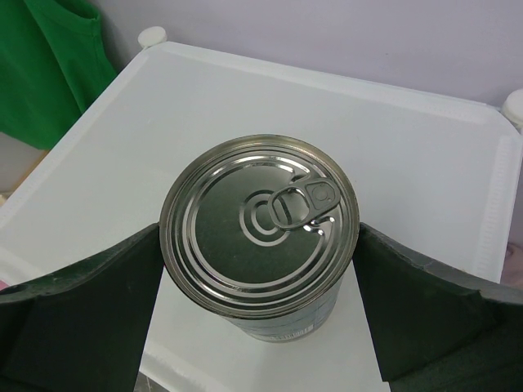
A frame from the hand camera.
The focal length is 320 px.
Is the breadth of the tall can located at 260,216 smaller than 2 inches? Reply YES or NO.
NO
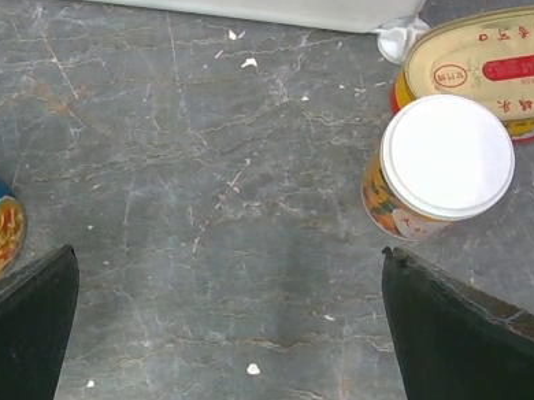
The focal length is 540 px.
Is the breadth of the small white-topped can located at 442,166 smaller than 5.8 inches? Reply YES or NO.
YES
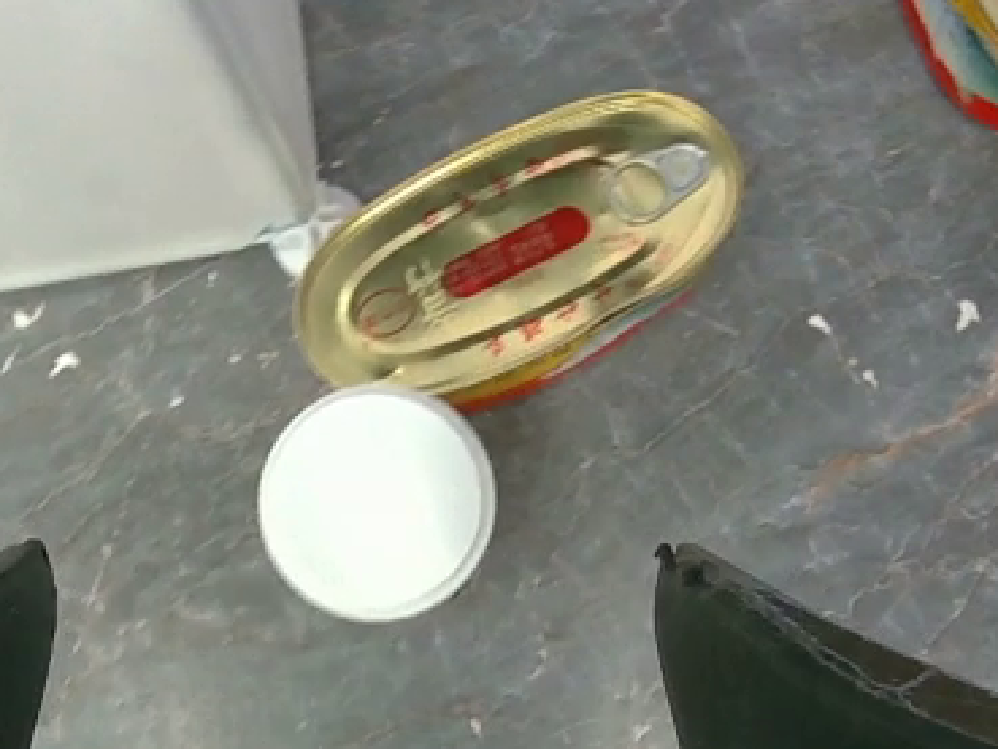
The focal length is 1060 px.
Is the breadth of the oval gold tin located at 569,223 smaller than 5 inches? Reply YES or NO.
YES
